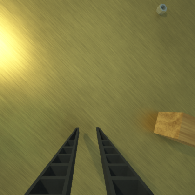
(1) The nut: does the gripper go up or down in its camera picture to point straight at it?
Solution: Up
(2) What left-right shift would put the TCP in line with the nut?
Solution: Right 12 centimetres
(3) Measured only along the gripper's pointing direction, how far away from the fingertips is the nut?
Solution: 8 centimetres
